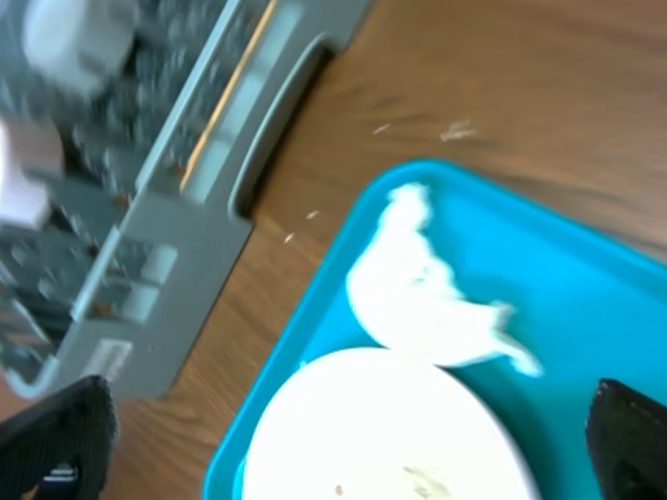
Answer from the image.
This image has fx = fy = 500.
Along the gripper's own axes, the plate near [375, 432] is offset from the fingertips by 15mm to the right, 170mm down and 150mm forward.
